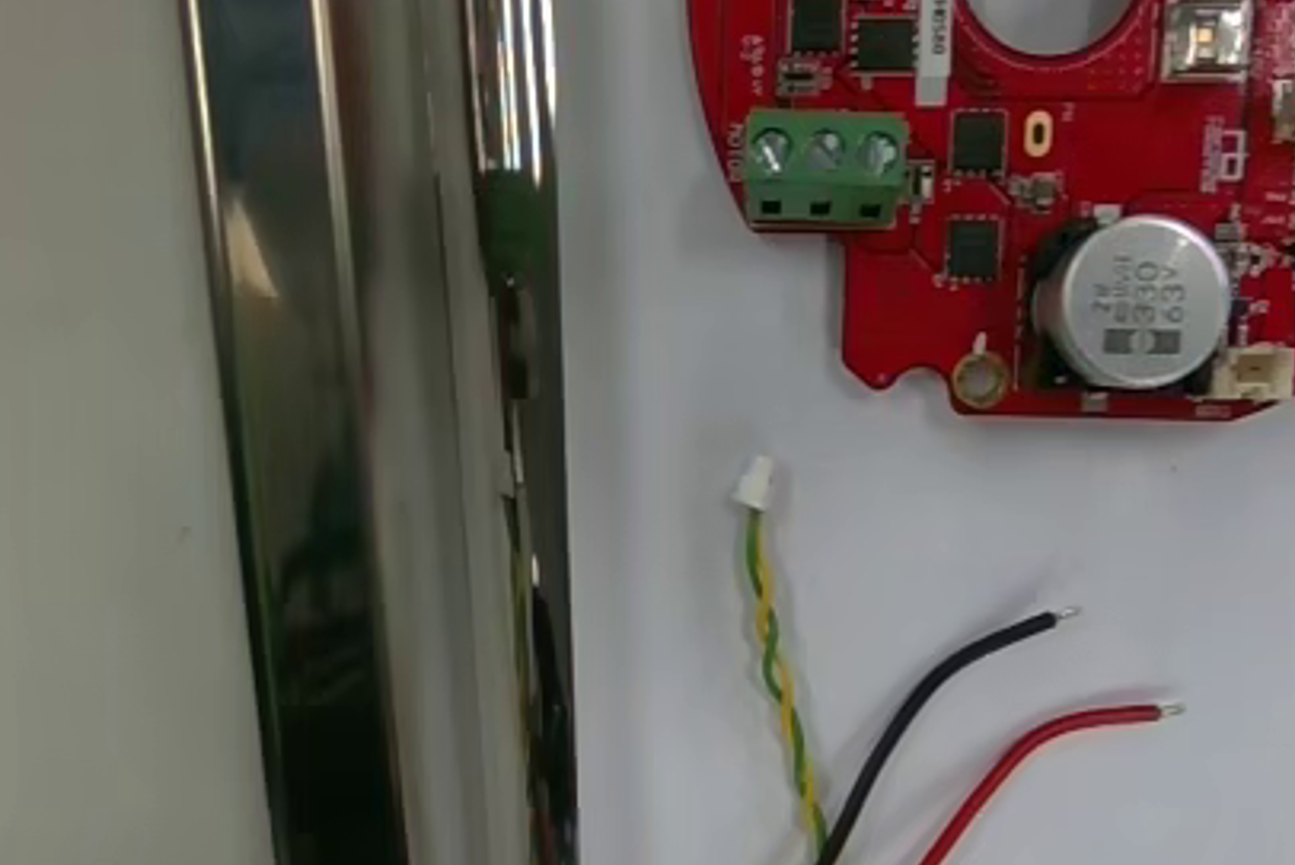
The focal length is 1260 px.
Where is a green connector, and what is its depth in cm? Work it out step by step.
Pixel: (792, 167)
Opposite edges: (743, 167), (903, 172)
Apparent size = √((903 - 743)² + (172 - 167)²) = 160 px
Actual size ≈ 1.5 cm
Distance = focal length × actual size / apparent size = 1260 × 1.5 / 160 = 11.8 cm
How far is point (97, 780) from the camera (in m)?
0.139
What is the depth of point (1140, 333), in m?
0.115
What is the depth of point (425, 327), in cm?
11.4
